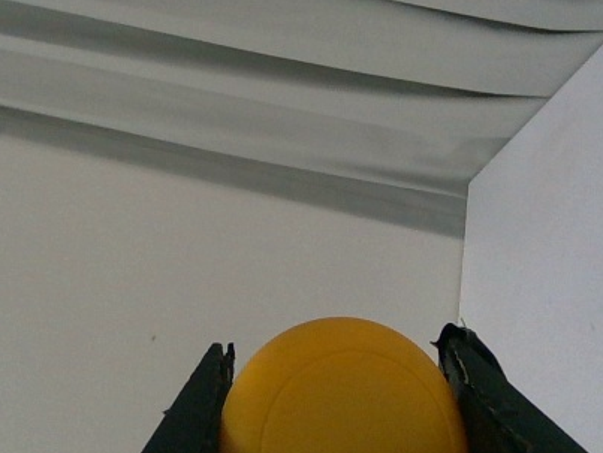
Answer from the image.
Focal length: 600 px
Could you estimate how far the point at 458,301 is from the camera? approximately 889 mm
For this image, determine the depth of the point at 142,57. approximately 670 mm
For my depth test, please say which of the point at 213,112 and the point at 491,68 is the farther object. the point at 213,112
